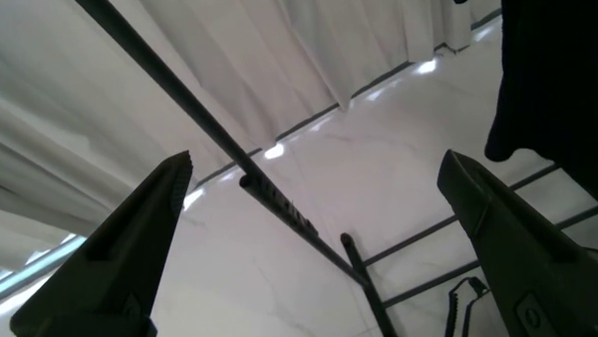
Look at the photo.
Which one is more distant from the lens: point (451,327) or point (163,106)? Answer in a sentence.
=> Point (163,106) is further away.
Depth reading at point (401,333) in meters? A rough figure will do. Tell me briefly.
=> 1.0 meters from the camera.
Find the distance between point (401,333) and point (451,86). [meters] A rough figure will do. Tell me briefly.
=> Straight line: 1.0 meters.
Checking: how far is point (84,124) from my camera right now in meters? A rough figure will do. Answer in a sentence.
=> I'd estimate 1.2 meters.
